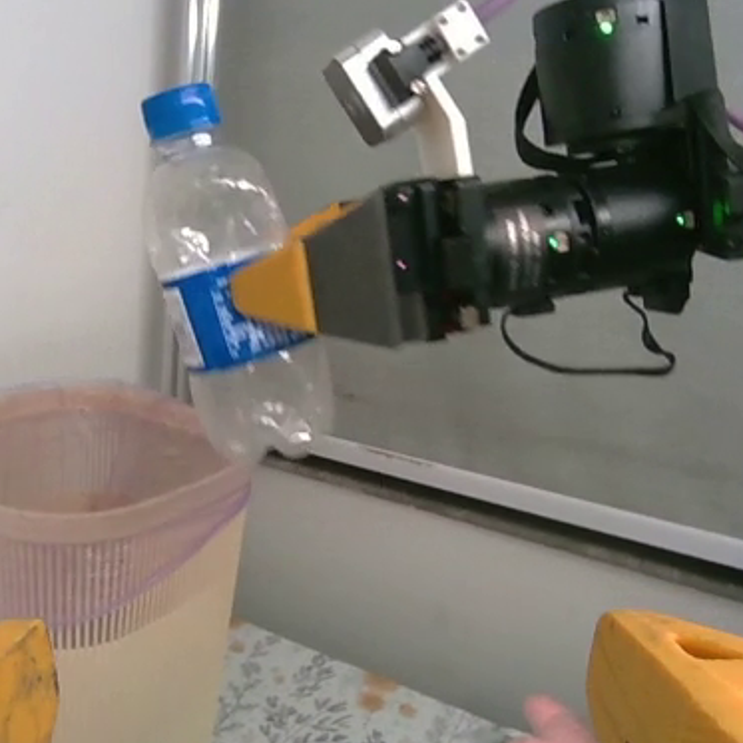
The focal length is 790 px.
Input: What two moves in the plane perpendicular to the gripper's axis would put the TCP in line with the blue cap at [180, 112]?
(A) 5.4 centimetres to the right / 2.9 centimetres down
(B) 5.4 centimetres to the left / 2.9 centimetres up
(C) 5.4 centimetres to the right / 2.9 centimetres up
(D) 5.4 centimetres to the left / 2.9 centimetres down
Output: B
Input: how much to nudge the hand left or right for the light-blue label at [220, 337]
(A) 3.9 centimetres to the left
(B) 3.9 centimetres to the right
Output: A
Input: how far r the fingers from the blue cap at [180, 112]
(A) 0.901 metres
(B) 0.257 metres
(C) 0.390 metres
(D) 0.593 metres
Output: B
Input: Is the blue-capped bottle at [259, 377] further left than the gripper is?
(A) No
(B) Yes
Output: B
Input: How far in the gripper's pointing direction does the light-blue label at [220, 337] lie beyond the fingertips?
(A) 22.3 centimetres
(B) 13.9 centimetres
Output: A
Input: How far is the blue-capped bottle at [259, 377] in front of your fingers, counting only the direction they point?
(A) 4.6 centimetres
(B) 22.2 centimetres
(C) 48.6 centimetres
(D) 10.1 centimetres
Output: B
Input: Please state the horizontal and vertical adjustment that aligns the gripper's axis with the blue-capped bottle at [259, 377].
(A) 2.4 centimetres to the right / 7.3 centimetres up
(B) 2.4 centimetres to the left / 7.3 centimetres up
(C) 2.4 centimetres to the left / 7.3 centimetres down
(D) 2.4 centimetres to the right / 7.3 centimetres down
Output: C
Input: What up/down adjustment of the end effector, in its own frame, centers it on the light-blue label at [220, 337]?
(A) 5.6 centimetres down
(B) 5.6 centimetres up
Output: A
